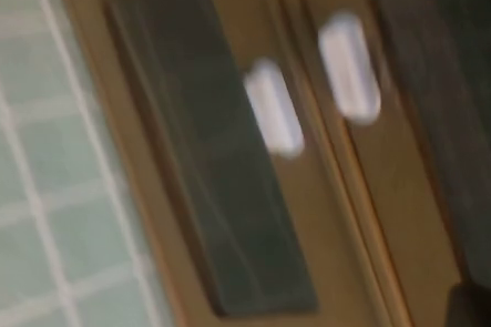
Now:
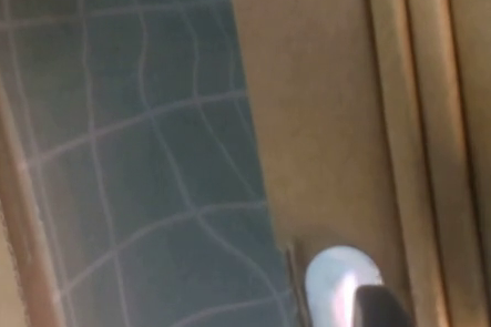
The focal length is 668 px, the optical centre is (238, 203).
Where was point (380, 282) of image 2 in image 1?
[279, 68]
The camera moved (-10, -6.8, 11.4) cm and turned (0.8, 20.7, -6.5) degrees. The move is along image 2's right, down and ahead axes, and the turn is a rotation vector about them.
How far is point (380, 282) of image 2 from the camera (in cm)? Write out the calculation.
In image 1: (279, 68)
Lens distortion: small
Corrected for the turn = (279, 68) rotated by (-0.8, -20.7, 6.5) degrees = (48, 64)
Shift in x = 48 − 380 = -332 px
Pixels from centre = 48 − 238 = -190 px
Depth = (focal length × move right − pixels from centre × move ahead) / shift = (668 × (-10) − (-190) × 11.4) / (-332) = (-6680 − (-2166)) / (-332) = -4514 / (-332) = 13.6 cm
